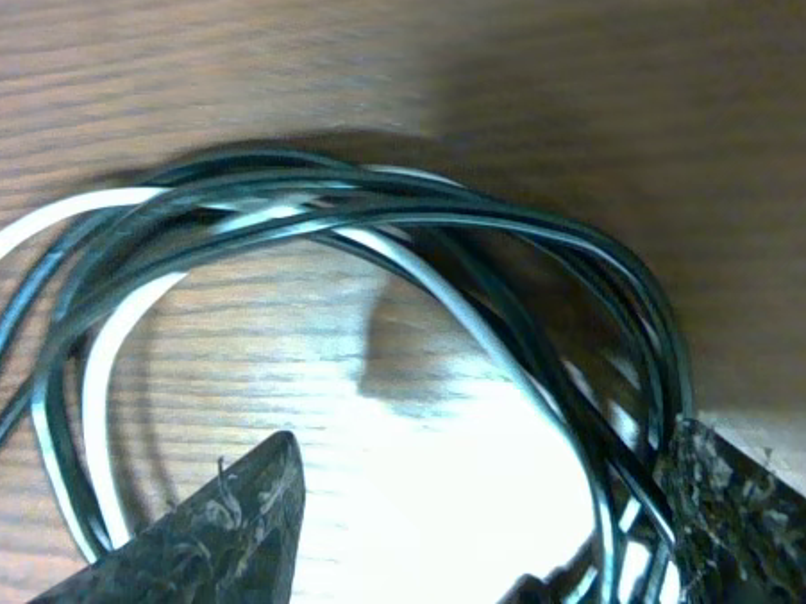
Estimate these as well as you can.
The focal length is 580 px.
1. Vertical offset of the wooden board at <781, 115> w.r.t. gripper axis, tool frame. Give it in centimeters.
Move 5.7 cm up.
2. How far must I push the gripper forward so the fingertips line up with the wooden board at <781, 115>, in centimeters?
Looks like 2.3 cm.
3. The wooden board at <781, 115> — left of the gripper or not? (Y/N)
N
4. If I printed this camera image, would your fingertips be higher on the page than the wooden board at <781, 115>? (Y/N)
N.
